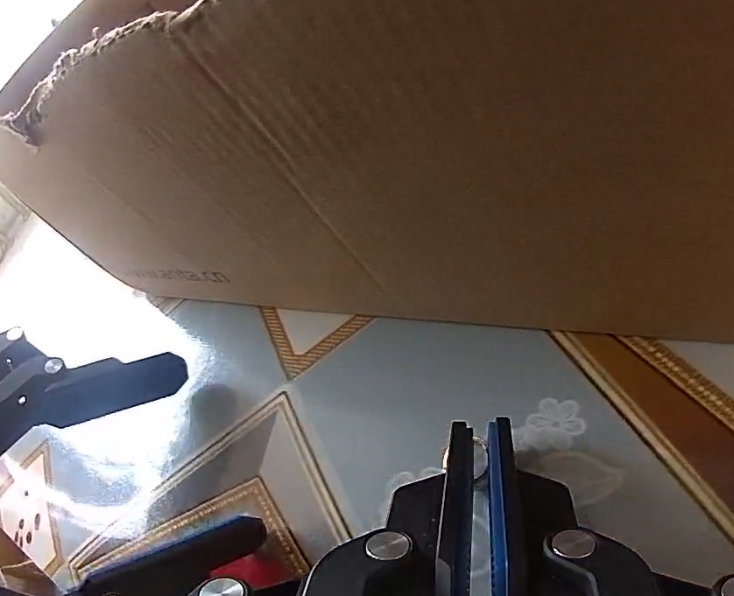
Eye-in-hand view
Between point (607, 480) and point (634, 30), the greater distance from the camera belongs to point (607, 480).
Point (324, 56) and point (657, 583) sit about 10 centimetres from each other.
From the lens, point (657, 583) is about 6 centimetres away.
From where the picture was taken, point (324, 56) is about 9 centimetres away.
